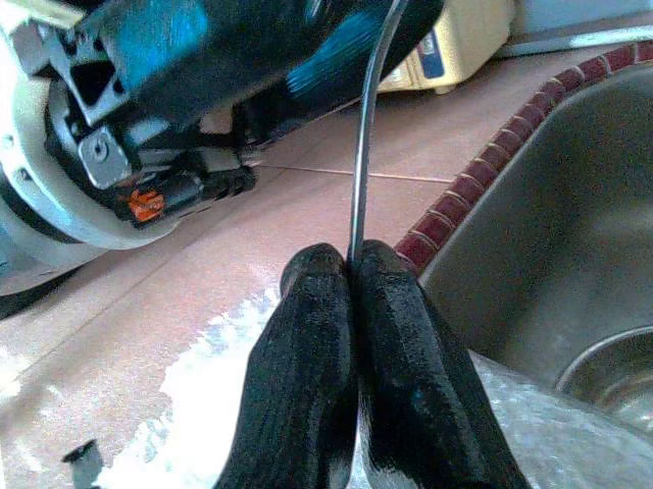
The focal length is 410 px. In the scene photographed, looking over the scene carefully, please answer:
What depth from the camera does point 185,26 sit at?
0.065 metres

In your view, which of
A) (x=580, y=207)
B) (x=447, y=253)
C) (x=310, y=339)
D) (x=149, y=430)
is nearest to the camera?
(x=310, y=339)

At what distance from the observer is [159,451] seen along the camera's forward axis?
0.157 meters

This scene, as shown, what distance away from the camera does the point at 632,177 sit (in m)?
0.328

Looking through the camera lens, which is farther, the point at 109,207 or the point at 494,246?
the point at 494,246

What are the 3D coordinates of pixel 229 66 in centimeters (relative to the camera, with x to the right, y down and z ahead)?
(-1.6, -2.9, 6.8)

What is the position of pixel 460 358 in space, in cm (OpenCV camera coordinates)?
(2.0, 1.8, 6.1)

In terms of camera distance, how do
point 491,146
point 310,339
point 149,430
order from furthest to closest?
point 491,146
point 149,430
point 310,339

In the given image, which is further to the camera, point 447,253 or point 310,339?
point 447,253

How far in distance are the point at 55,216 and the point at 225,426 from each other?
0.087 metres

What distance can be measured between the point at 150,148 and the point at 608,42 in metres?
0.369

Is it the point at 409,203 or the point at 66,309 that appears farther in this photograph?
the point at 66,309

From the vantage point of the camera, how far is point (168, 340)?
9.52 inches

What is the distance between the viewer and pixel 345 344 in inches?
2.43

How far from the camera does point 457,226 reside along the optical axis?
0.759 ft

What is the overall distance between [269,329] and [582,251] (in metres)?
0.346

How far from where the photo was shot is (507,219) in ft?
0.856

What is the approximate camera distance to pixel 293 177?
365mm

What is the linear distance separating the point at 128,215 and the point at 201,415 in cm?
7.8

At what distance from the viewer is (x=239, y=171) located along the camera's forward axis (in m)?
0.129

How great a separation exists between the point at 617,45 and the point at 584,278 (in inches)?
7.22

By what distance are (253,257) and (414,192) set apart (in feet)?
0.380

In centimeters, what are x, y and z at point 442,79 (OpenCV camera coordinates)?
(9.5, -13.0, 33.4)
